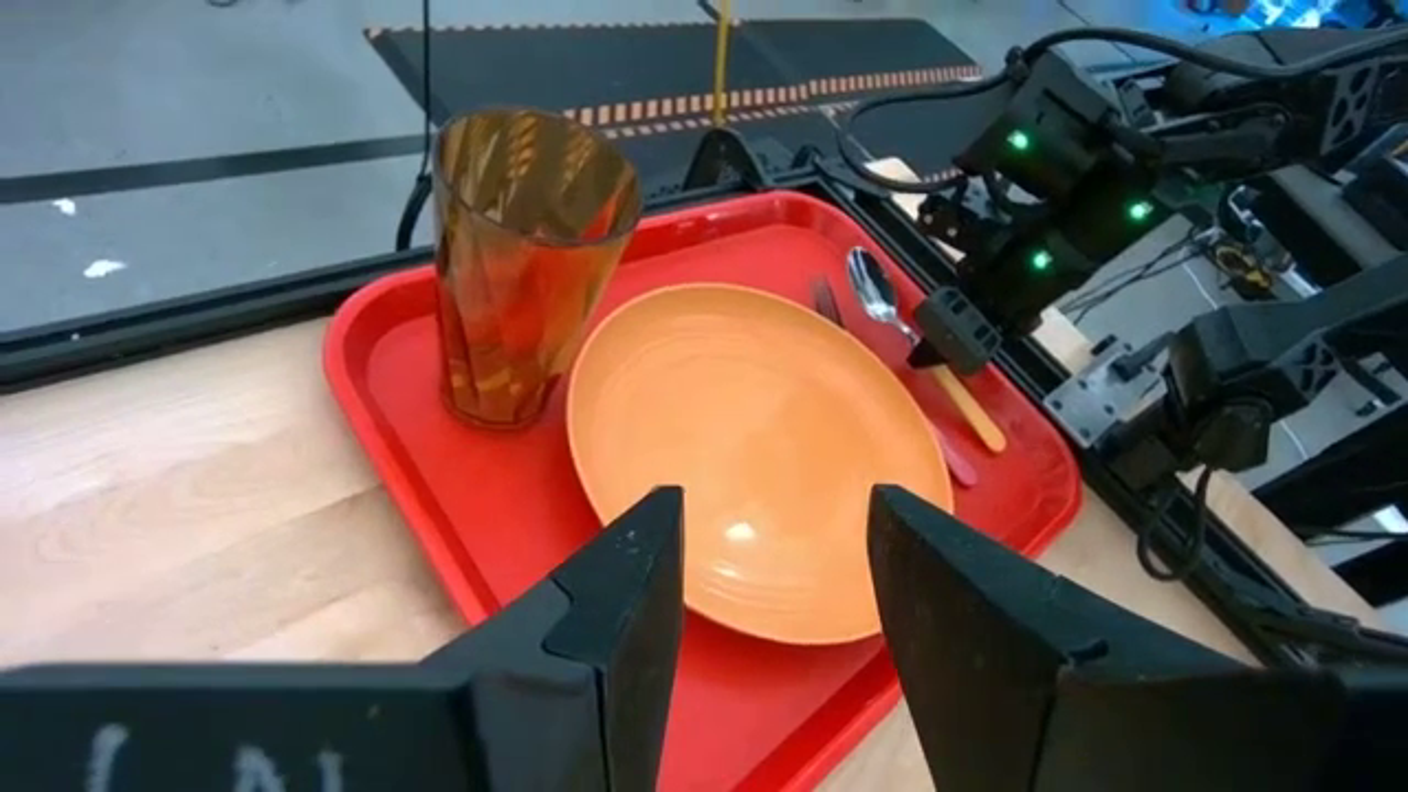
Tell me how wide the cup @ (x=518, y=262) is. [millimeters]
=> 80 millimeters
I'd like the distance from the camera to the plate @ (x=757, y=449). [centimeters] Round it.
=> 45 centimeters
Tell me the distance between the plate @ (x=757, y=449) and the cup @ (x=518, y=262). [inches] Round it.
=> 8 inches
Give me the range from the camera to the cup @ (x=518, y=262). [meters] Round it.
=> 0.29 meters
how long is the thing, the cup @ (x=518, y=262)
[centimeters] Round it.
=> 16 centimeters
